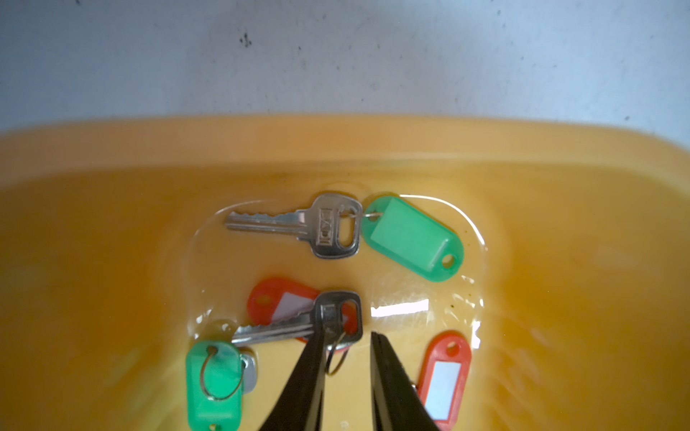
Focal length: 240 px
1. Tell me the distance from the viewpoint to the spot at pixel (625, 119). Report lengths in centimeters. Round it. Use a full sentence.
Along the camera's viewing axis, the spot at pixel (625, 119) is 11 cm out.
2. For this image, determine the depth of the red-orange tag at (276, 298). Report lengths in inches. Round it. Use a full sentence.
Relative to the camera, the red-orange tag at (276, 298) sits at a depth of 4 in.
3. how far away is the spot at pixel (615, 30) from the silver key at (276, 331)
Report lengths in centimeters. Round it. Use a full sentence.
The silver key at (276, 331) and the spot at pixel (615, 30) sit about 18 cm from each other.
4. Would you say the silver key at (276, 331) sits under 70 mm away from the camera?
No
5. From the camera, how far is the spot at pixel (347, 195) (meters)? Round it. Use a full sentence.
The range from the camera to the spot at pixel (347, 195) is 0.10 m.
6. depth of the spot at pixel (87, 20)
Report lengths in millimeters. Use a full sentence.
Seen from the camera, the spot at pixel (87, 20) lies at a depth of 81 mm.
